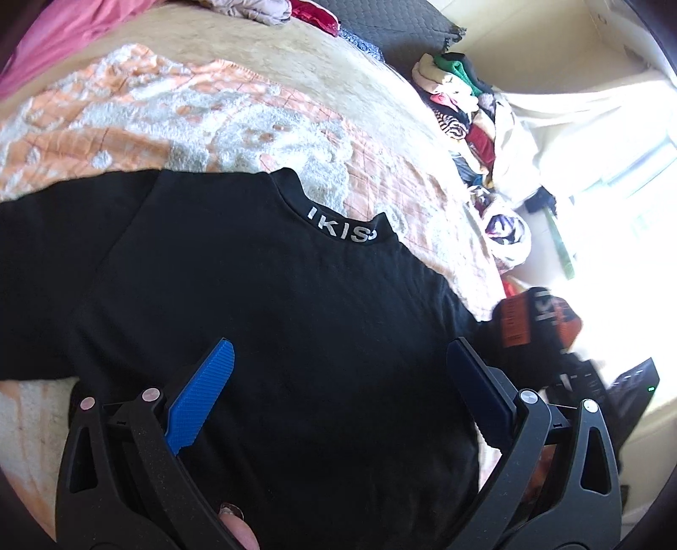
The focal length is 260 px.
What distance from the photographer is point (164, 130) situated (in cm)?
19.0

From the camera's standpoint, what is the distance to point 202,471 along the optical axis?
10.6 centimetres

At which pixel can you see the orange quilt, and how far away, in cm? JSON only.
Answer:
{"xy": [140, 114], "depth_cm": 18.2}

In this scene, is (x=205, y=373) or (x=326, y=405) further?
(x=326, y=405)

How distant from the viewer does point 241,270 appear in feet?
0.603

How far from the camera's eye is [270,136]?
28.9 centimetres

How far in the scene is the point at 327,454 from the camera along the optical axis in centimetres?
16.4

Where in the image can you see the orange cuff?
(516,324)

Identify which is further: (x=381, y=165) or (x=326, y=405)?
(x=381, y=165)

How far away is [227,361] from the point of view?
106 mm

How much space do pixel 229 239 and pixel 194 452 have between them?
155 mm

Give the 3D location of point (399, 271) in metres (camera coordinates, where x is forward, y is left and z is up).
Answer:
(0.308, -0.074, -0.002)

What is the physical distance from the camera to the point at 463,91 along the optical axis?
3.734 ft

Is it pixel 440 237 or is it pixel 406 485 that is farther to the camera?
pixel 440 237

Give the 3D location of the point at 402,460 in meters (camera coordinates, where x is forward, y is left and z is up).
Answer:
(0.194, -0.061, -0.181)

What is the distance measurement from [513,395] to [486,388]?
11 millimetres

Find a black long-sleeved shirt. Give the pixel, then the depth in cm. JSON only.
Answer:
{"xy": [271, 296], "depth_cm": 18.9}

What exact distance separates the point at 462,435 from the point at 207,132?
457 millimetres

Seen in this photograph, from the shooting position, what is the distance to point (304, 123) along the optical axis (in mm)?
351

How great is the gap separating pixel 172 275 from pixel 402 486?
0.260 m
